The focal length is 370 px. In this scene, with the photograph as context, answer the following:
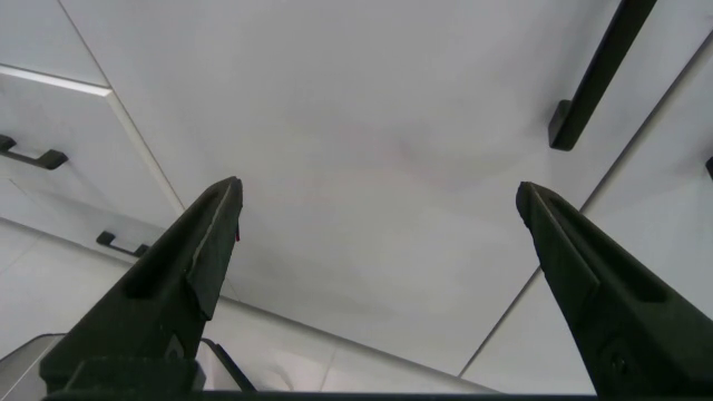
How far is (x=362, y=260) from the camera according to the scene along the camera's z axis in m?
0.417

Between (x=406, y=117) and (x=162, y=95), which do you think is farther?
(x=162, y=95)

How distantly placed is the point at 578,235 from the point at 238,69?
0.881 feet

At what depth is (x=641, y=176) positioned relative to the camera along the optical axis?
0.758 feet

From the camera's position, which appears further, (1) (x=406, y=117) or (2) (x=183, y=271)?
(1) (x=406, y=117)

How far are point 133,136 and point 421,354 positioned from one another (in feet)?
1.594

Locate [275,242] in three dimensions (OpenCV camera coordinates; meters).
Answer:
(-0.099, 0.052, 0.455)

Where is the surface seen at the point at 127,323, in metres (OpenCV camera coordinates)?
(-0.043, 0.023, 0.069)

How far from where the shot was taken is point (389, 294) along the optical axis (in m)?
0.452

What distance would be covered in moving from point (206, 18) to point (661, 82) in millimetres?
288

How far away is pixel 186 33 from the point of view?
28.3cm

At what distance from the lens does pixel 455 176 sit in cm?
28.4

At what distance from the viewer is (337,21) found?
231 millimetres

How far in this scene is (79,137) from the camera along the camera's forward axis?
43.4 centimetres

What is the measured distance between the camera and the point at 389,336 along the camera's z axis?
545 millimetres

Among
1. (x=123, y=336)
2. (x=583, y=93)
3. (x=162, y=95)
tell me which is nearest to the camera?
(x=123, y=336)

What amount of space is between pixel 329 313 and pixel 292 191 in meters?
0.262

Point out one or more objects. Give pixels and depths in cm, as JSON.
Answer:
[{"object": "plain white cabinet door", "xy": [368, 134], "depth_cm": 28.3}]
